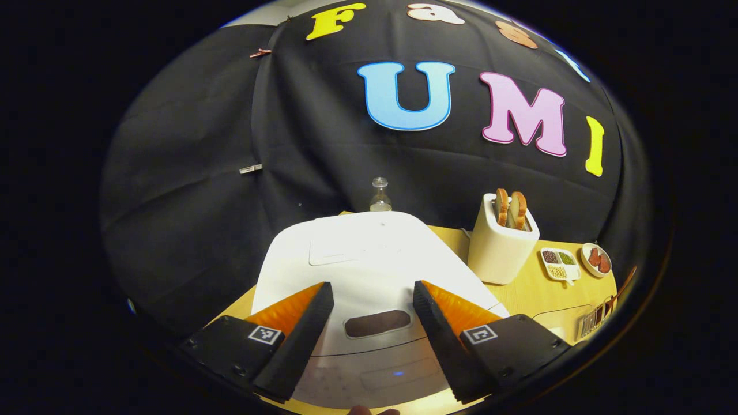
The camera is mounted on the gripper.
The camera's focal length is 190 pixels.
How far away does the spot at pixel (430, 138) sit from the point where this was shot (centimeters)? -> Looks like 49.8 cm.
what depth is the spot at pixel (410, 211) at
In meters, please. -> Close to 0.631 m.
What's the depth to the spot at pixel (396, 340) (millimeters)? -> Roughly 110 mm from the viewpoint.
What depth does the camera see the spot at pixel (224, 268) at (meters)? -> I'd say 0.580 m.
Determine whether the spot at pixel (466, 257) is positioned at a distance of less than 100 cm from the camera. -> yes
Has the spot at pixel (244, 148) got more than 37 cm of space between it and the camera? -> yes
